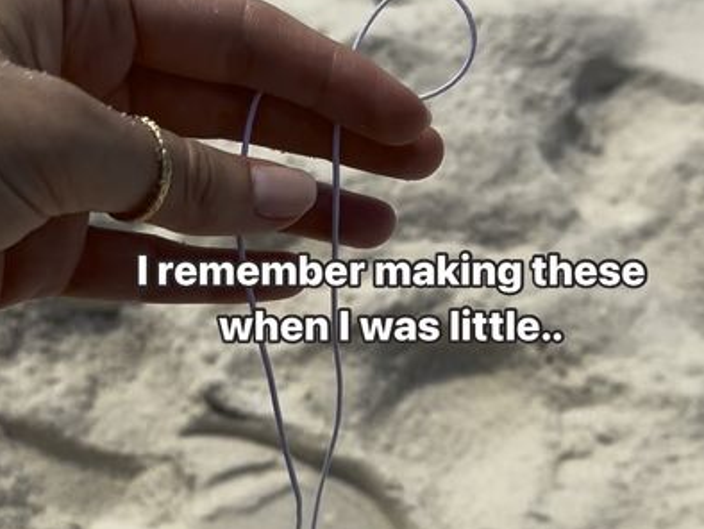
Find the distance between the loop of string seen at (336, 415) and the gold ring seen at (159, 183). About 8.8cm, straight-line.
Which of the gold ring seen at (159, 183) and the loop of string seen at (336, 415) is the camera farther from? The loop of string is farther.
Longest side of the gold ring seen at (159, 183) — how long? I'd guess 1.9cm.
